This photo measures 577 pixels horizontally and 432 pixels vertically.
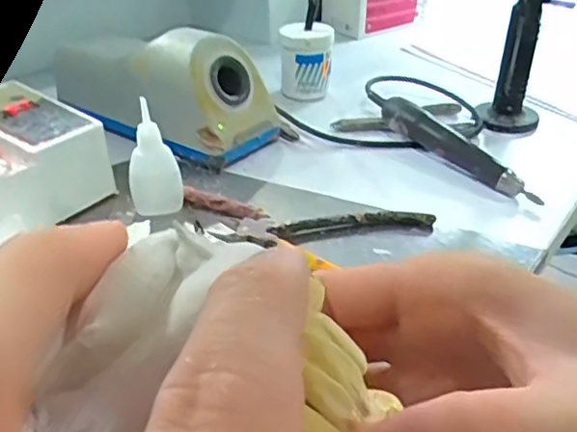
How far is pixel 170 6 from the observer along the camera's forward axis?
0.829 meters

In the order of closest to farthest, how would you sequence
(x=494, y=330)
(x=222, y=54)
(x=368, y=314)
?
(x=494, y=330), (x=368, y=314), (x=222, y=54)

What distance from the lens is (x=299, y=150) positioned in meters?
0.524

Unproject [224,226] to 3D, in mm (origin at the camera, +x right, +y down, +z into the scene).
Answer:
(-44, 7, 402)

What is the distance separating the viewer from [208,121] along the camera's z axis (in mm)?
466

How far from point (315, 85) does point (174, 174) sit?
0.249 meters

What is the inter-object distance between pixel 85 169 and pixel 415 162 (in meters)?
0.266

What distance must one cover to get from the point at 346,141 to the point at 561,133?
0.225 metres

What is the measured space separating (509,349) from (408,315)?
1.17 inches

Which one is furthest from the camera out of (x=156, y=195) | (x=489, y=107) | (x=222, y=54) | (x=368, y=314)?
(x=489, y=107)

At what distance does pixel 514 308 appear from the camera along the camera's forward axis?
0.139 m

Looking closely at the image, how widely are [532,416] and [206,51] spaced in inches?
17.16

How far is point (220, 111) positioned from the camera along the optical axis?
1.549 ft

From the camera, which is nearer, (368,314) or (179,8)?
(368,314)

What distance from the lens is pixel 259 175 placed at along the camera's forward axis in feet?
1.600

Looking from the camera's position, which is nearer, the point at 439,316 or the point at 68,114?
the point at 439,316

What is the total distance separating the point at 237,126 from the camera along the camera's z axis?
0.484 m

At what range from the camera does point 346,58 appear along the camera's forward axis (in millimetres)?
875

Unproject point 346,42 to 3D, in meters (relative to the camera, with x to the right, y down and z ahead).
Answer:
(0.086, -0.256, 0.866)

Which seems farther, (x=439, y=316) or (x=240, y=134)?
(x=240, y=134)

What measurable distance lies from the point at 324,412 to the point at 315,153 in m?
0.432

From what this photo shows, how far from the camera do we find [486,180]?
46.0cm

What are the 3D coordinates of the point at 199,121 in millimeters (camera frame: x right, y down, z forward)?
(-71, -76, 469)
